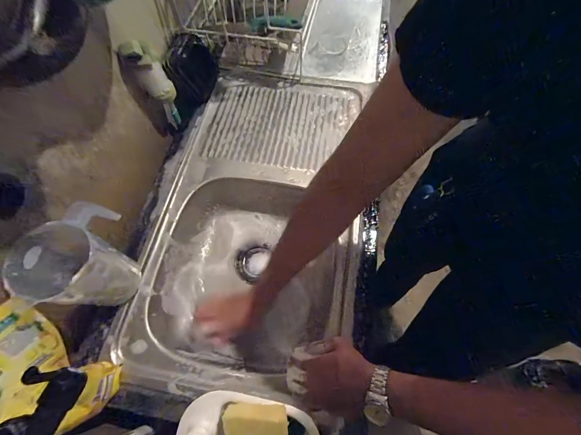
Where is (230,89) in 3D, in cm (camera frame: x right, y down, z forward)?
(-15.7, -33.7, 72.6)

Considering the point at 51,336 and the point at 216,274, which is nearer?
the point at 51,336

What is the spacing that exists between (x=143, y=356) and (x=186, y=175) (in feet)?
1.202

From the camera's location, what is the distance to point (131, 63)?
494 mm

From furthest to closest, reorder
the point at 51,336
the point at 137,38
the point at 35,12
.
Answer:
the point at 137,38 → the point at 51,336 → the point at 35,12

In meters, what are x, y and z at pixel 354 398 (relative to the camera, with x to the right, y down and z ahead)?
(0.093, 0.263, 0.402)

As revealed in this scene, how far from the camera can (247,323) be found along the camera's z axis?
0.573m

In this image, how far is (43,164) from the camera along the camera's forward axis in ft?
1.294

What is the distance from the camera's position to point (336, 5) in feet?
2.804

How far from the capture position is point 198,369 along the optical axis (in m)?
0.472

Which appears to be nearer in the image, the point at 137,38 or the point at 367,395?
the point at 367,395

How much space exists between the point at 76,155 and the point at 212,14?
604 millimetres

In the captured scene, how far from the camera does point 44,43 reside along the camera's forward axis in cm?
30.7

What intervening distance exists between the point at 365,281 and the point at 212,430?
1.077ft

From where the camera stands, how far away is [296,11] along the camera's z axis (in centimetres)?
66.2

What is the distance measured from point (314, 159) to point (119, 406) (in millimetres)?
586

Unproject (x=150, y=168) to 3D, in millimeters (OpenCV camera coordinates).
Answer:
(-315, -110, 621)

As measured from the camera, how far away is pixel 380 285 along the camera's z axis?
506 millimetres

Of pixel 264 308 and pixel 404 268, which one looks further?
pixel 264 308

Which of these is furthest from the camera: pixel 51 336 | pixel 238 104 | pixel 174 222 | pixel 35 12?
pixel 238 104

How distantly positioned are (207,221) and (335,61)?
55.9cm

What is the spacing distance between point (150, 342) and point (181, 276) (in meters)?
0.146

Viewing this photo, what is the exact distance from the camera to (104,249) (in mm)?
421
